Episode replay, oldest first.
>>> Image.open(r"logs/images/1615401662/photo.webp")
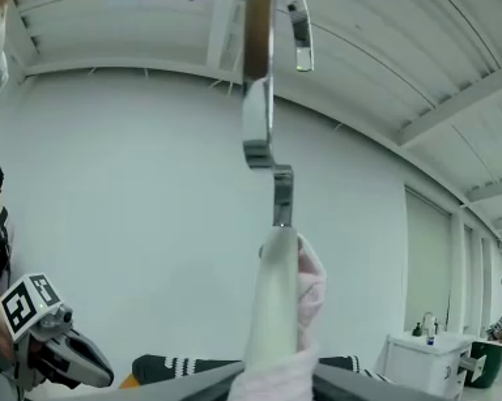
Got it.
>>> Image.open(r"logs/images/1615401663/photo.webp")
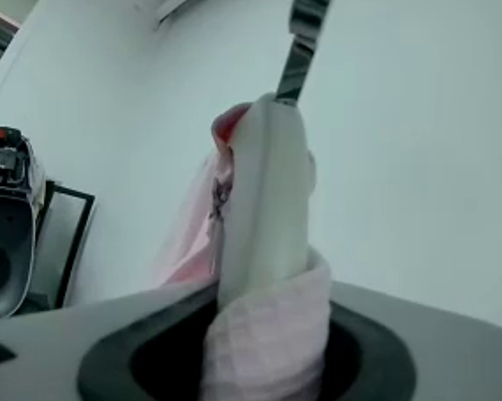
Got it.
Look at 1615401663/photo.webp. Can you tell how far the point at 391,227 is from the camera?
0.53 m.

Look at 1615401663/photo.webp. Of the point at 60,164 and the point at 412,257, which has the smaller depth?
The point at 412,257.

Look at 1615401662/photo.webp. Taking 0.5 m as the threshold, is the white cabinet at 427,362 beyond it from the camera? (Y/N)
Y.

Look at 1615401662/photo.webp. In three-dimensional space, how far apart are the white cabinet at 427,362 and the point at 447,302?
1.86 m.

